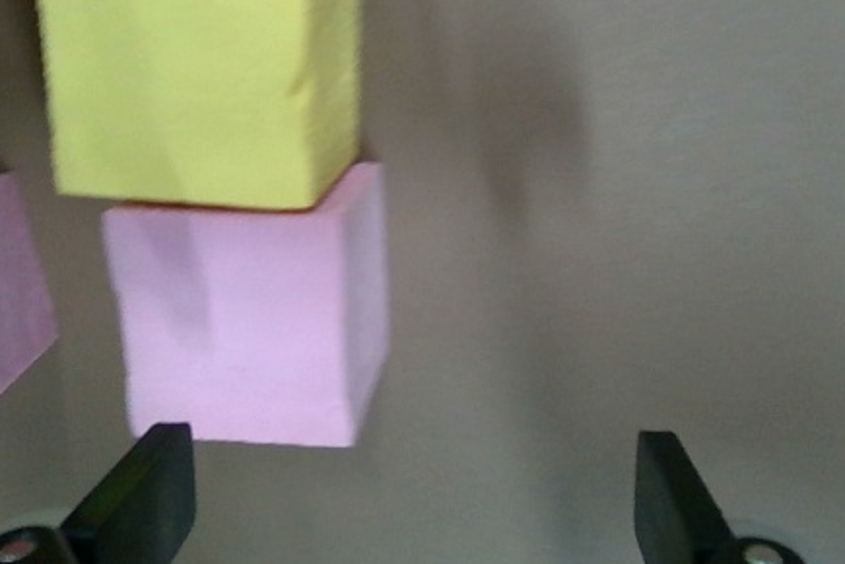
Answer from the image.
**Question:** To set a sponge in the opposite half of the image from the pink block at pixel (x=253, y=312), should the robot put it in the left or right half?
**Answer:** right

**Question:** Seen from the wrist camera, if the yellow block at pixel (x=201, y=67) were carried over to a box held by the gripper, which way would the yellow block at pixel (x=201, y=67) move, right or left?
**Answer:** right

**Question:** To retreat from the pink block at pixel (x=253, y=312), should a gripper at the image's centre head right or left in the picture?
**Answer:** right

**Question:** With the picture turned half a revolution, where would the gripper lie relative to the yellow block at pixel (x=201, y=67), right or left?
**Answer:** left

